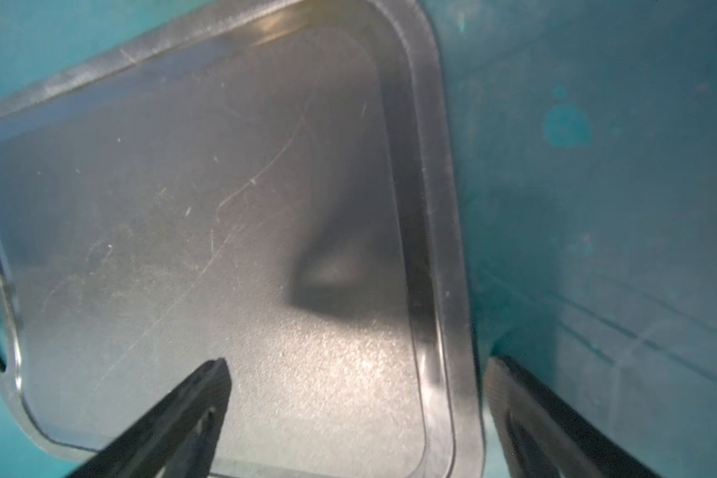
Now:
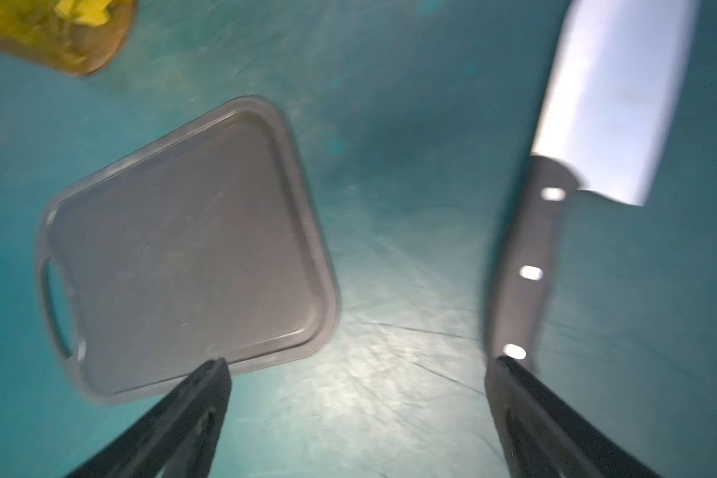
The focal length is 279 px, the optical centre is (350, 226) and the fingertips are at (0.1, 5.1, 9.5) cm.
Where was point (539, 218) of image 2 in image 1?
out of view
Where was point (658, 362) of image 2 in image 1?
out of view
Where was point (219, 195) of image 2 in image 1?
[249, 181]
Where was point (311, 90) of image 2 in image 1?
out of view
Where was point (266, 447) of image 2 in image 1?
out of view
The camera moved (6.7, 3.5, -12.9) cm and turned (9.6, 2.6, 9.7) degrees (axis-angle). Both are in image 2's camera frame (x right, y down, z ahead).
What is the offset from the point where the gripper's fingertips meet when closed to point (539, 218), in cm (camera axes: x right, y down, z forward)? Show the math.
In image 1: out of view, so can't triangulate
Depth ≈ 18.1 cm
Right of the camera = (x - centre x) * depth / focal length = (539 - 350) * 18.1 / 279 = 12.3 cm
Down from the camera = (y - centre y) * depth / focal length = (218 - 226) * 18.1 / 279 = -0.5 cm
Offset = (right, down, depth) - fingertips = (12.3, -0.5, 18.1) - (0.1, 5.1, 9.5) = (12.2, -5.6, 8.6) cm
Would closing now pinch that exact spot? no
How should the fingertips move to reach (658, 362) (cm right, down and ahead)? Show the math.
In image 1: out of view, so can't triangulate
Depth ≈ 17.2 cm
Right of the camera ≈ 19.1 cm
Down from the camera ≈ 7.9 cm
Offset = (right, down, depth) - fingertips = (19.1, 7.9, 17.2) - (0.1, 5.1, 9.5) = (19.0, 2.8, 7.7) cm
Would closing now pinch that exact spot? no
